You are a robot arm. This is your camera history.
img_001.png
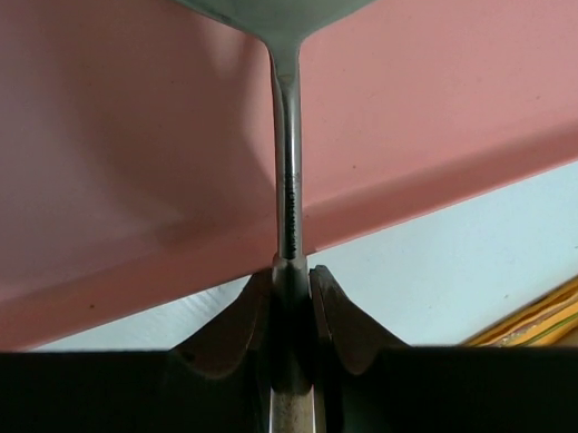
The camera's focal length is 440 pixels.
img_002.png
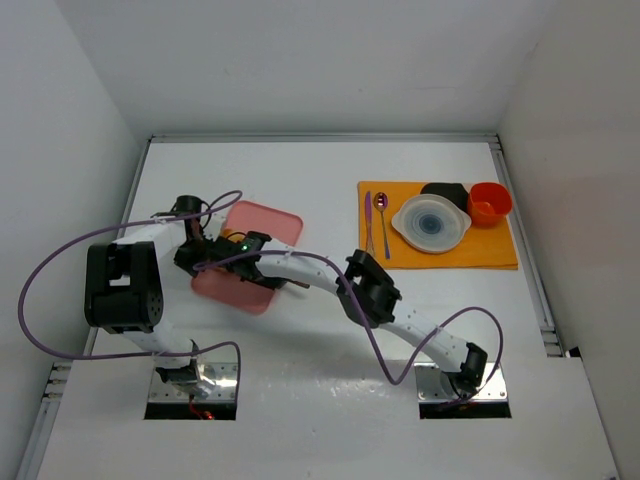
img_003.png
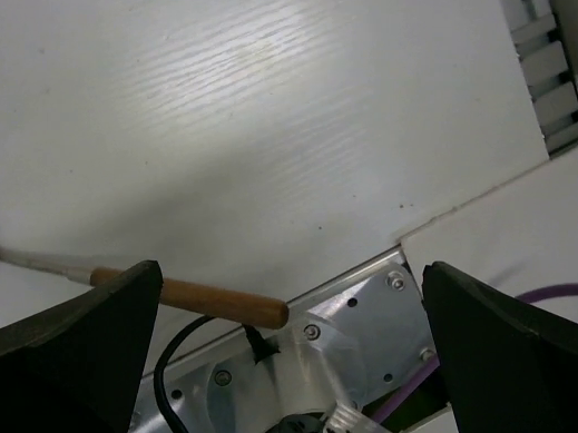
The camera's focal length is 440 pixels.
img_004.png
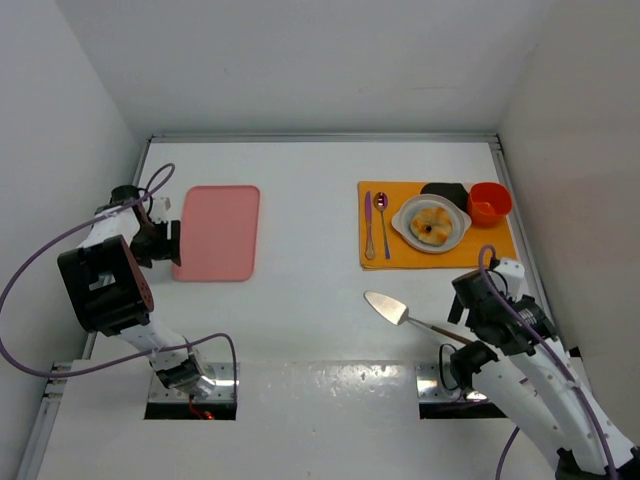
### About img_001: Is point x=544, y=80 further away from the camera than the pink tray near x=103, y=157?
Yes

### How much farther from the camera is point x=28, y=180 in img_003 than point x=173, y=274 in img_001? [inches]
3.7

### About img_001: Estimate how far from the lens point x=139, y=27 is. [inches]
3.5

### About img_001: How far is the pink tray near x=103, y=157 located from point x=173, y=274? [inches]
1.9

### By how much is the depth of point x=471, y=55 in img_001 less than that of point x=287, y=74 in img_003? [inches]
4.7

